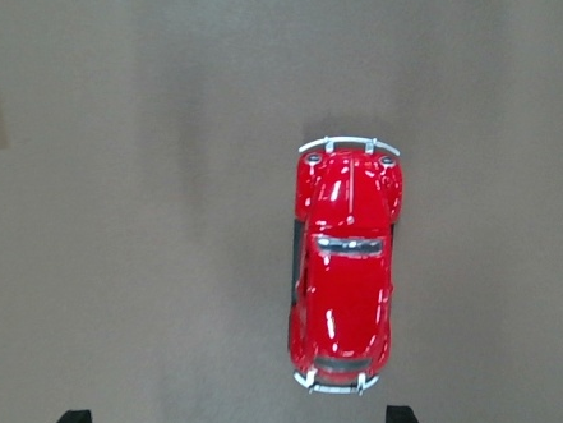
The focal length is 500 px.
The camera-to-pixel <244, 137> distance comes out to 222 mm.
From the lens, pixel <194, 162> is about 224 mm away.
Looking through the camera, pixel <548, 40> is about 213 mm away.
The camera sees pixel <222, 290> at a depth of 232 mm.
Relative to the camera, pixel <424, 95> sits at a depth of 218 mm.
